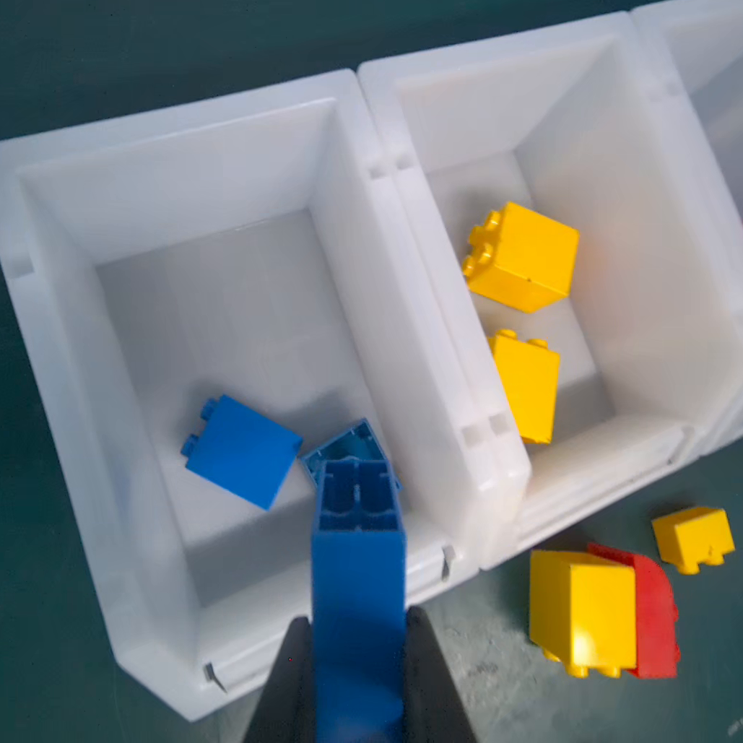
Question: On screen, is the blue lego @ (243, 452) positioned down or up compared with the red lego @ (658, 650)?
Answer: up

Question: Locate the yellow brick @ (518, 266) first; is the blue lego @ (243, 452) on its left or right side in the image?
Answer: left

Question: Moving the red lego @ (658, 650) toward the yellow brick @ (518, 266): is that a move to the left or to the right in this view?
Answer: left

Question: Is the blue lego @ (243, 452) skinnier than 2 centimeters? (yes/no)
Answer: no

